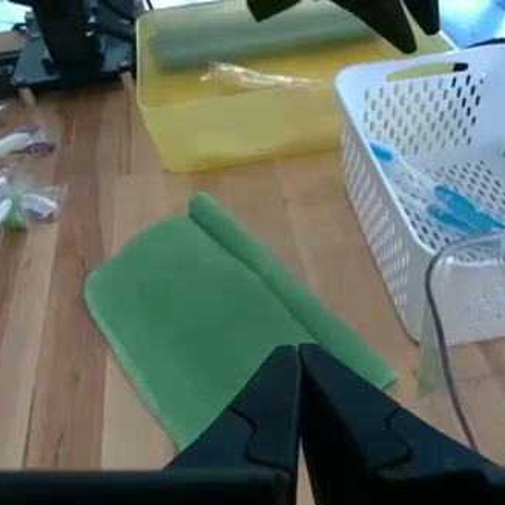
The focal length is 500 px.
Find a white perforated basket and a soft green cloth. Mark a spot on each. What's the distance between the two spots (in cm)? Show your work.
White perforated basket: at (495, 125), depth: about 38.3 cm
Soft green cloth: at (197, 301), depth: about 31.7 cm
Gap across the image: about 25.9 cm
Depth gap = 38.3 - 31.7 = 6.6 cm
Total distance = sqrt(gap across the image^2 + depth gap^2) = sqrt(25.9^2 + 6.6^2) = 26.7 cm
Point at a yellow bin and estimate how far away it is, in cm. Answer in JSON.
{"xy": [214, 128], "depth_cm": 38.7}
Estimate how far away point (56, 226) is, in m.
0.39
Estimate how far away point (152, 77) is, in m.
0.47
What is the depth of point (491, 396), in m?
0.27
